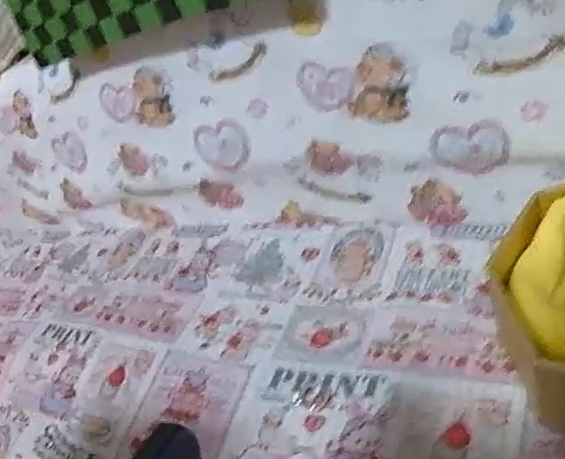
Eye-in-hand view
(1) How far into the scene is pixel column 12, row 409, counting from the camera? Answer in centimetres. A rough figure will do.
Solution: about 28 cm
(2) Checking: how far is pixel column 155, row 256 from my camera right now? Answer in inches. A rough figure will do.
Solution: about 13 in
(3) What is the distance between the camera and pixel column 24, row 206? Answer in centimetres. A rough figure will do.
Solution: about 43 cm
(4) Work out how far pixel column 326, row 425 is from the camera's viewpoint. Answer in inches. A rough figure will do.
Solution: about 8 in
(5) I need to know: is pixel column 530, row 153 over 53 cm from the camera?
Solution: no
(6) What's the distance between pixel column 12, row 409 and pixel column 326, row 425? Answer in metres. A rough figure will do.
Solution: about 0.20 m
